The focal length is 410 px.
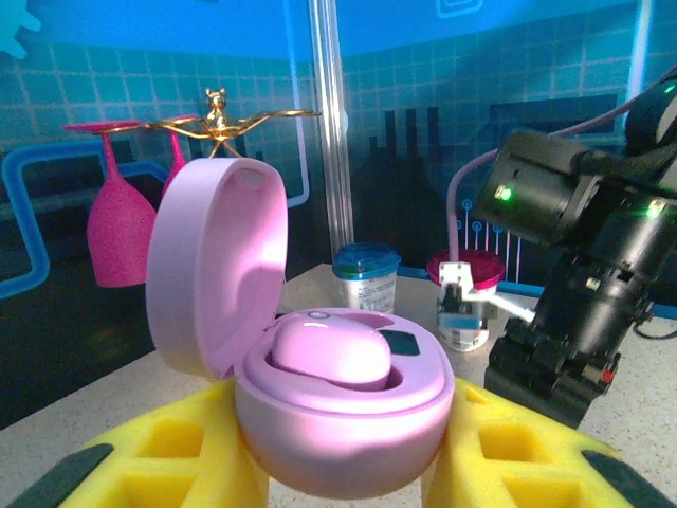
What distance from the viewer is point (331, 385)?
0.061 meters

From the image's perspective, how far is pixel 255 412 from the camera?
2.39 inches

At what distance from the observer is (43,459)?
1.312 feet

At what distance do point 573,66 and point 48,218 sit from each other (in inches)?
28.15

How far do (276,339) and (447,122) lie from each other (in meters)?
0.708

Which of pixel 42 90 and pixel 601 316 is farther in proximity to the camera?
pixel 42 90

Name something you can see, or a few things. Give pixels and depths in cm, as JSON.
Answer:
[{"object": "open lilac charging case", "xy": [339, 391], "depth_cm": 6.0}]

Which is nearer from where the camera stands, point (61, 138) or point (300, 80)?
point (61, 138)

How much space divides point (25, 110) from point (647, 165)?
0.568m

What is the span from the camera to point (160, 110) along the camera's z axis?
56.2cm

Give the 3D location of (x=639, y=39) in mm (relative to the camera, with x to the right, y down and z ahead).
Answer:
(393, -279, 532)

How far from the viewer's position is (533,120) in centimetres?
63.0

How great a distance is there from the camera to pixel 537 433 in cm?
6.3

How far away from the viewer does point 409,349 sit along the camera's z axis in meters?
0.078

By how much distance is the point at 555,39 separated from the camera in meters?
0.583

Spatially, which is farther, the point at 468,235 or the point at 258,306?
the point at 468,235

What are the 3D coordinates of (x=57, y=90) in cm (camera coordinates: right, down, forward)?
(-31.9, -18.5, 46.2)

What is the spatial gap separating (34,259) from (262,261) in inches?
19.12
